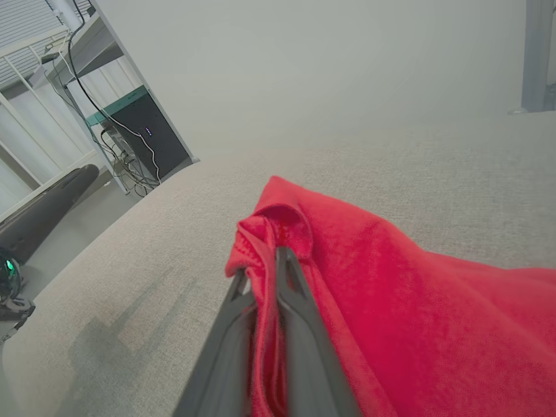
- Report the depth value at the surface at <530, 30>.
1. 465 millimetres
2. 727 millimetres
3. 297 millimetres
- 1
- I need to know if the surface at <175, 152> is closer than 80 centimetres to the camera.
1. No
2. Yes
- 1
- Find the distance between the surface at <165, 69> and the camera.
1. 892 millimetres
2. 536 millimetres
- 1
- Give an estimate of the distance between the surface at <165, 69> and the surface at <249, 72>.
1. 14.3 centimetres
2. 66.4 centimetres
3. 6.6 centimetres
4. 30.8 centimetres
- 4
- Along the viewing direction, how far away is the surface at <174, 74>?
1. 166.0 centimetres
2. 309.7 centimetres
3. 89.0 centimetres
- 3
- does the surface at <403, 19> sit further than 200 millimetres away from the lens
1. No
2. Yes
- 2
